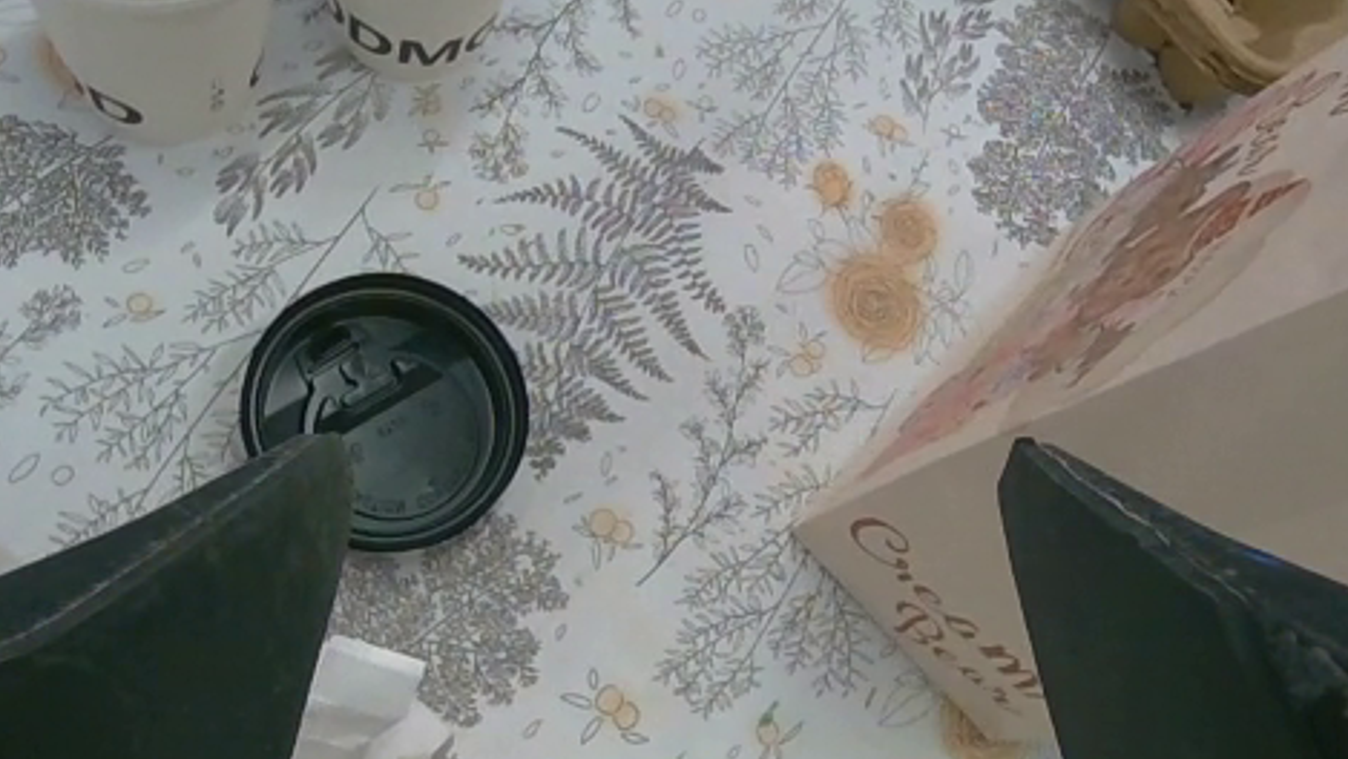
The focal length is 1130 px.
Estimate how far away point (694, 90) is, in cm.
48.7
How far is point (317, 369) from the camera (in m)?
0.374
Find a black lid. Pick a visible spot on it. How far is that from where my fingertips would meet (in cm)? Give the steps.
Where the fingertips would meet: pixel (676, 466), depth ≈ 14.9 cm
Black lid: pixel (386, 363), depth ≈ 38.4 cm
Forward = object depth - fingertip depth = 38.4 - 14.9 = 23.5 cm
Right of the fingertips ≈ -10.1 cm
Down from the fingertips ≈ -0.6 cm
Total distance = √(forward² + right² + down²) = √(23.5² + (-10.1)² + (-0.6)²) = 25.6 cm
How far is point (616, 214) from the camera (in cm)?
45.3
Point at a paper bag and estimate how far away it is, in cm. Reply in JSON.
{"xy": [1337, 332], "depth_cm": 20.9}
